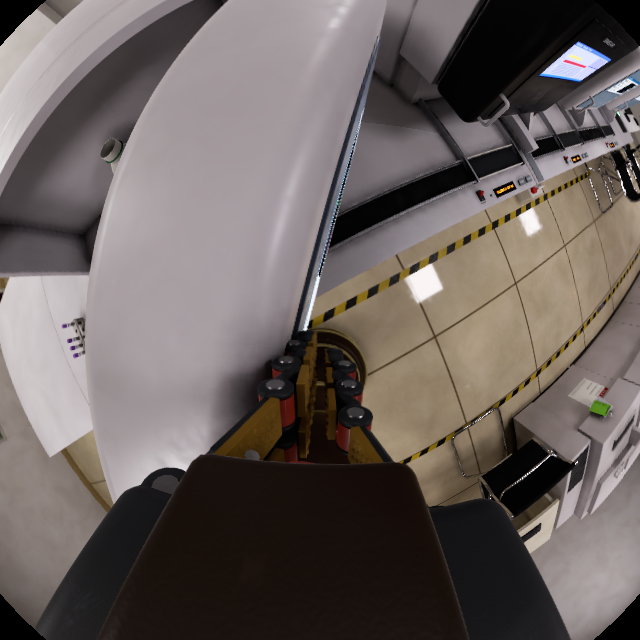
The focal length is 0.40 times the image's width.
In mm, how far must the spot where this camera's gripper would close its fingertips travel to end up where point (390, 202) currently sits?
607

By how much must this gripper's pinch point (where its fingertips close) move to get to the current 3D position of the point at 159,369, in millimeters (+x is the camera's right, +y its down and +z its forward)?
(-84, -7, -53)

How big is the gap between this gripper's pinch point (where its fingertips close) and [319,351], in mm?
1149

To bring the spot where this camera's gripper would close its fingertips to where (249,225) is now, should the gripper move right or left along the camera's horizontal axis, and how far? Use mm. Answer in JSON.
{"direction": "left", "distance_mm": 31}

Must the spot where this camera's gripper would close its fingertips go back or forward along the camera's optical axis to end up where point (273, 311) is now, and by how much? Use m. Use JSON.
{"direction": "back", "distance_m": 0.046}

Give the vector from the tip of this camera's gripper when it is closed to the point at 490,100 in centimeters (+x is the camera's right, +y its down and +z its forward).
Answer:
(37.8, -52.0, 15.2)

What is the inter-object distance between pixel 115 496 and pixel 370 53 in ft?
1.434

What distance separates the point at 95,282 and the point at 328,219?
16.3 centimetres

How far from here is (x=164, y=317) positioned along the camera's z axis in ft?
0.358

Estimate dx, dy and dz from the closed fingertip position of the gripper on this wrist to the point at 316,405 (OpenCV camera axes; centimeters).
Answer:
(-1.2, 25.6, 65.9)

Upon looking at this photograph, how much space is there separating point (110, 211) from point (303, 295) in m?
0.135

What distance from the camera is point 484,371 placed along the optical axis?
1.571 m

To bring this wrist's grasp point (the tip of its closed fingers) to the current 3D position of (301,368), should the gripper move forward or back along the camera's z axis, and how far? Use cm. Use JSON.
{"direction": "back", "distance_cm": 4.9}

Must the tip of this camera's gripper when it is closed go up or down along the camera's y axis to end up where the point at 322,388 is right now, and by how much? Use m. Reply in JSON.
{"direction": "down", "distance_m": 0.236}

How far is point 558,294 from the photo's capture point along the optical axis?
4.858 ft

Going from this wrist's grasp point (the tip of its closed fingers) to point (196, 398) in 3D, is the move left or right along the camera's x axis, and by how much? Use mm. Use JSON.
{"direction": "left", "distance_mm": 63}

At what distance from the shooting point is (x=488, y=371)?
5.154 ft

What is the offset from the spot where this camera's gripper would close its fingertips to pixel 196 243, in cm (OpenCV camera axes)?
(-5.7, -6.9, -6.1)

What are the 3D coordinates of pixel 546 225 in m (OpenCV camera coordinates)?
(1.883, -0.785, 1.407)

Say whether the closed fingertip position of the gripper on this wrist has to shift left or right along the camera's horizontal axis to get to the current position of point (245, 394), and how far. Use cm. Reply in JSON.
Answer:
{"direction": "left", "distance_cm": 3.8}
